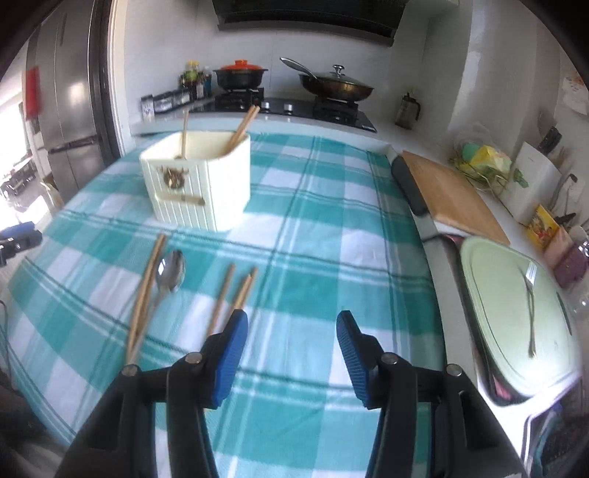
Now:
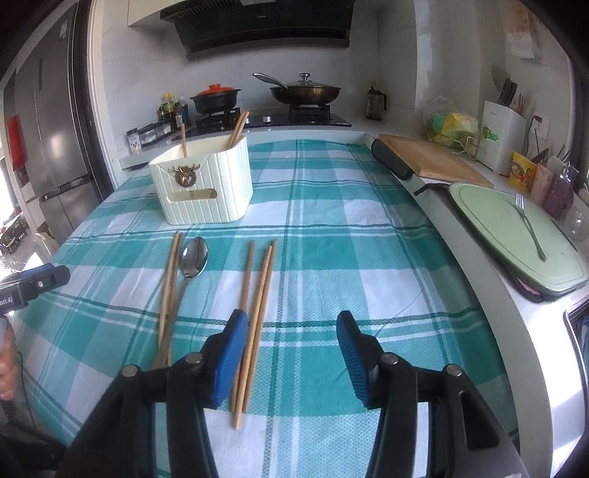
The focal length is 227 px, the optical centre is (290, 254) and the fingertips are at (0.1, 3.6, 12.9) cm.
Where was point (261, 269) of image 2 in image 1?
[234, 301]
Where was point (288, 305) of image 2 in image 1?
[252, 350]
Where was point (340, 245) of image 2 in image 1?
[324, 288]
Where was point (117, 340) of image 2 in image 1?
[91, 344]
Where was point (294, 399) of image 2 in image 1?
[237, 442]
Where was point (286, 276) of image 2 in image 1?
[257, 315]
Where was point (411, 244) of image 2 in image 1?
[402, 299]
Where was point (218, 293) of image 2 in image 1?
[187, 319]
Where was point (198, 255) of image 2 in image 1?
[174, 274]
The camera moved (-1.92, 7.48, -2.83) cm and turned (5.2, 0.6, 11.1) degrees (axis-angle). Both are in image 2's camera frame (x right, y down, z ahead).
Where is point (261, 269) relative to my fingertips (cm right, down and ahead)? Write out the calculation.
Match in image 1: (234, 301)
Lens distortion: small
With the camera's turn undone = (234, 301) rotated by (-5.2, -0.6, -11.1) degrees = (242, 334)
Disparity in y = 334 - 269 = 65 px
Pixels from centre = 334 - 254 = 80 px
Depth = (focal length × move down - pixels from centre × move ahead) / disparity = (227 × 7.48 - 80 × (-2.83)) / 65 = (1697.96 - (-226.4)) / 65 = 1924.36 / 65 = 29.6 cm
Right of the camera = (x - centre x) × depth / focal length = (261 - 290) × 29.6 / 227 = -3.8 cm
Down from the camera = (y - centre y) × depth / focal length = (269 - 254) × 29.6 / 227 = 2.0 cm
Offset = (right, down, depth) - fingertips = (-3.8, 2.0, 29.6) - (0.1, 3.6, 12.9) = (-3.9, -1.6, 16.7) cm
Between the fingers? no
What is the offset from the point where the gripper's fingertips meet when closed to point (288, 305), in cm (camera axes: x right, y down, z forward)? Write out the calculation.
Match in image 1: (252, 350)
Lens distortion: too large to triangulate
Estimated depth ≈ 24.5 cm
Right of the camera = (x - centre x) × depth / focal length = (288 - 290) × 24.5 / 227 = -0.2 cm
Down from the camera = (y - centre y) × depth / focal length = (305 - 254) × 24.5 / 227 = 5.5 cm
Offset = (right, down, depth) - fingertips = (-0.2, 5.5, 24.5) - (0.1, 3.6, 12.9) = (-0.3, 1.9, 11.6) cm
Between the fingers? no
